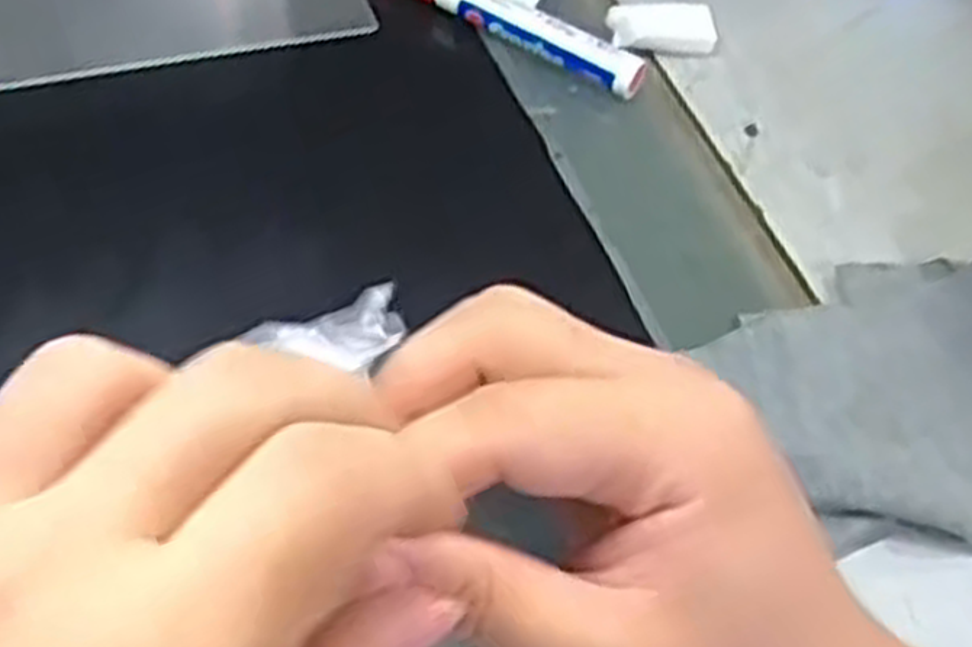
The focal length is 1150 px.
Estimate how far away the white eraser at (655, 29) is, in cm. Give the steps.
Opposite edges: (607, 29), (717, 29)
Physical size ≈ 4.9 cm
Apparent size = 717 − 607 = 110 px
Depth = focal length × physical size ÷ apparent size = 1150 × 4.9 ÷ 110 = 51.2 cm
